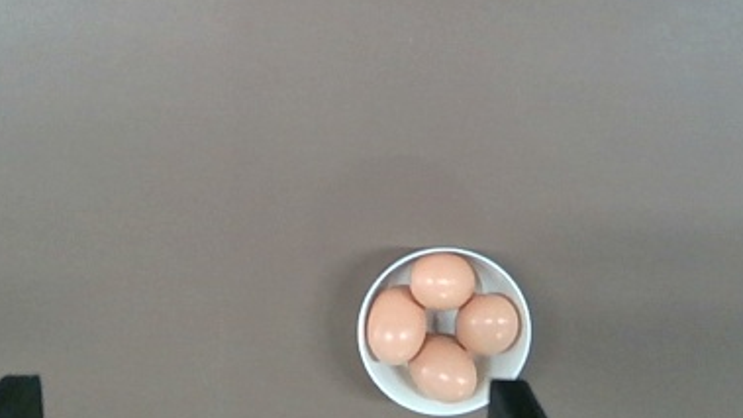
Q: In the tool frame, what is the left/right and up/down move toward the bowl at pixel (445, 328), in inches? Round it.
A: It's 4 in to the right and 5 in down.
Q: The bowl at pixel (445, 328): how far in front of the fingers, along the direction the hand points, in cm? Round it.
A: 36 cm from the fingertips.
